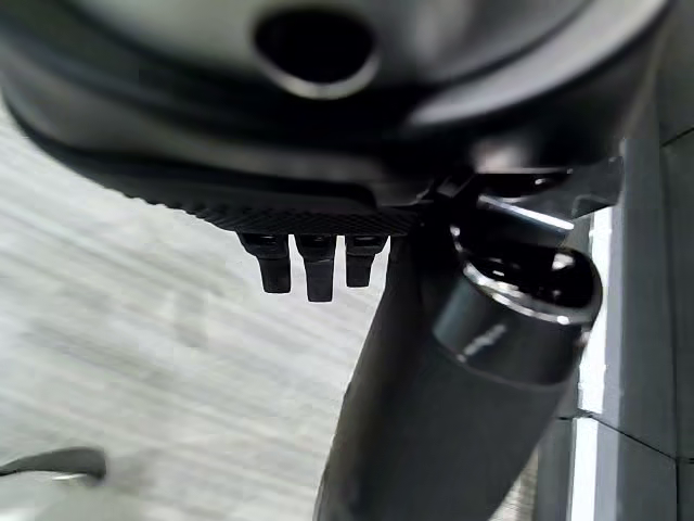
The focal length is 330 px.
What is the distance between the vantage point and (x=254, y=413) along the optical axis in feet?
1.994

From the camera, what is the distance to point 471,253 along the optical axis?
0.213ft

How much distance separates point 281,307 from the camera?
2.108ft

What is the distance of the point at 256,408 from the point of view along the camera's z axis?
610mm

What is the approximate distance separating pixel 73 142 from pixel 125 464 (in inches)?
26.23

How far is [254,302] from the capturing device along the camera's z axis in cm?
62.7

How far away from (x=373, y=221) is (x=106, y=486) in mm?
691

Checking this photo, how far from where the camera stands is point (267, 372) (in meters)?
0.623

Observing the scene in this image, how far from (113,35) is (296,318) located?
0.628 meters

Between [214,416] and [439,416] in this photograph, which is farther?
[214,416]

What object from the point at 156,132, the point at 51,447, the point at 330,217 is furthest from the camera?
the point at 51,447

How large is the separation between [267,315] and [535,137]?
624 millimetres

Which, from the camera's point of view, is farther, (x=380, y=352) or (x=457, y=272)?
(x=380, y=352)

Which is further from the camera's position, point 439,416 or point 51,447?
point 51,447

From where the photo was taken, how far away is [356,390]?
9.3 cm

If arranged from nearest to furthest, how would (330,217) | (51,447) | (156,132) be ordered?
(156,132), (330,217), (51,447)

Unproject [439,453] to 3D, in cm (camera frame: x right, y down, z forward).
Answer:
(1.7, 4.0, 7.3)

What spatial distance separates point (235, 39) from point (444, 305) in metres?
0.053

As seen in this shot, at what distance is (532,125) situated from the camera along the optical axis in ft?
0.179

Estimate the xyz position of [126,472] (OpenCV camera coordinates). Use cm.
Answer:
(-38.1, 32.1, 52.7)

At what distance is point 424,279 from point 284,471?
681mm

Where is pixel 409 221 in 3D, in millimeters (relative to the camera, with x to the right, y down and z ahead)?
(11, -12, 76)

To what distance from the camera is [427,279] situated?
67mm
